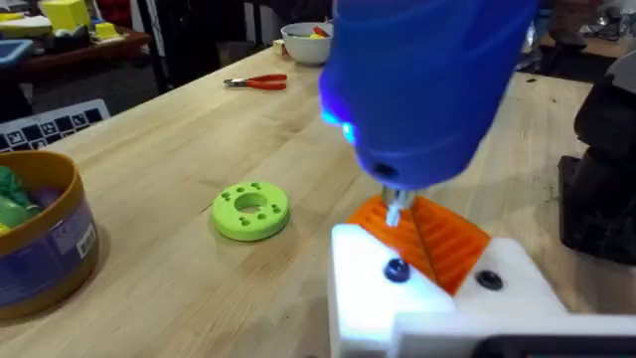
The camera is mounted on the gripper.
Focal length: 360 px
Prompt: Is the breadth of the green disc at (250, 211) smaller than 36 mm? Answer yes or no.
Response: No.

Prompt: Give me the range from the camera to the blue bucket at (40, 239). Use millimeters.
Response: 288 mm.

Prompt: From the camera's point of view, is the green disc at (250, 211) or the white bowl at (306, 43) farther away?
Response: The white bowl.

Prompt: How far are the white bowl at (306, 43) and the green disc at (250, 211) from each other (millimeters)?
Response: 516 mm.

